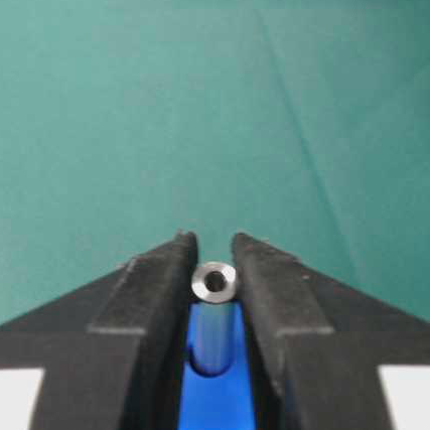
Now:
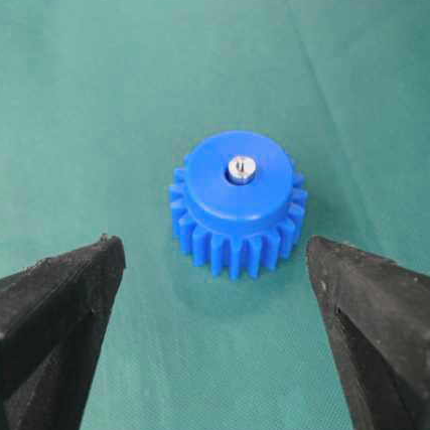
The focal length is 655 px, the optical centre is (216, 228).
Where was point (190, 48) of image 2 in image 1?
[146, 126]
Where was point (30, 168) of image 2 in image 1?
out of view
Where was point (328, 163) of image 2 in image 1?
hidden
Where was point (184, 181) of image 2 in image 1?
hidden
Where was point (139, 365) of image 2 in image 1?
out of view
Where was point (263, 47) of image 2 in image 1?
[243, 125]
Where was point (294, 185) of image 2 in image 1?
hidden
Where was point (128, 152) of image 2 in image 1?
[55, 284]
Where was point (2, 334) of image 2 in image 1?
on the gripper
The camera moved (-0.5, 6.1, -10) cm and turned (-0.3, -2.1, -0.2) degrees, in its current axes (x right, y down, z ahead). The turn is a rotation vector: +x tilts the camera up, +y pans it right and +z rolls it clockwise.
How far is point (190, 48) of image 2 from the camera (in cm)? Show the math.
Match in image 1: (146, 126)
Lens distortion: small
Corrected for the turn = (146, 126) rotated by (0.3, 2.1, 0.2) degrees = (171, 123)
Disparity in y = 123 - 48 = 75 px
Pixels from centre = 123 - 228 = -105 px
Depth = (focal length * move down - pixels from centre * move ahead) / disparity = (655 * 6.1 - (-105) * (-10)) / 75 = (3995.5 - 1050) / 75 = 2945.5 / 75 = 39.3 cm
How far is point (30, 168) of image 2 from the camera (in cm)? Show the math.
Match in image 1: out of view, so can't triangulate
Estimated depth ~ 34.7 cm
